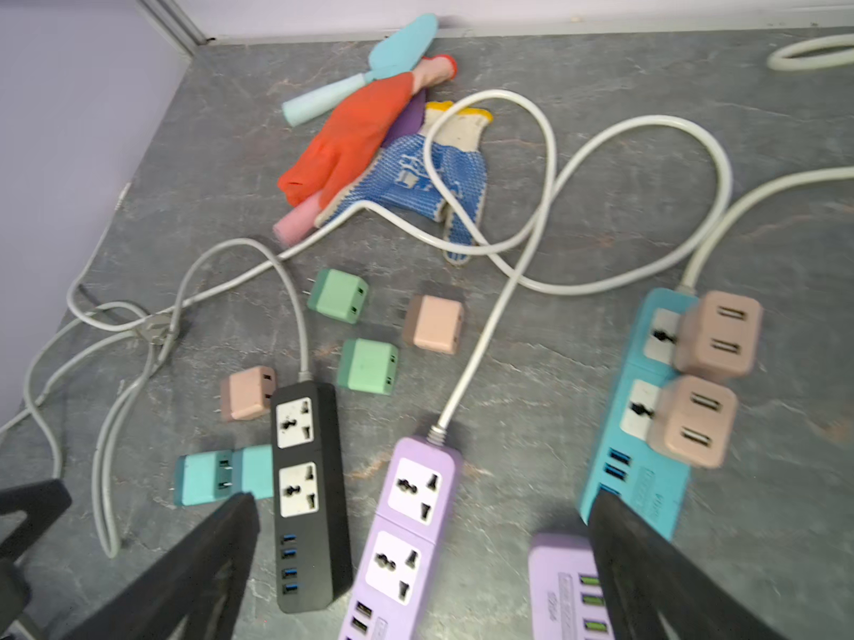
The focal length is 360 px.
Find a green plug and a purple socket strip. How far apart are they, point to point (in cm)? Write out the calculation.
Green plug: at (336, 298), depth ≈ 33.7 cm
Purple socket strip: at (418, 492), depth ≈ 26.4 cm
Gap across the image ≈ 15.5 cm
Depth gap = 33.7 - 26.4 = 7.3 cm
Distance = sqrt(gap across the image^2 + depth gap^2) = sqrt(15.5^2 + 7.3^2) = 17.1 cm
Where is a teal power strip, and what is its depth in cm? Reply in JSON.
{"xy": [631, 472], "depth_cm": 22.8}
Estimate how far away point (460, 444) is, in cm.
29.3
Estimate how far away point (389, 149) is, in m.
0.371
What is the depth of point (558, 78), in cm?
35.9
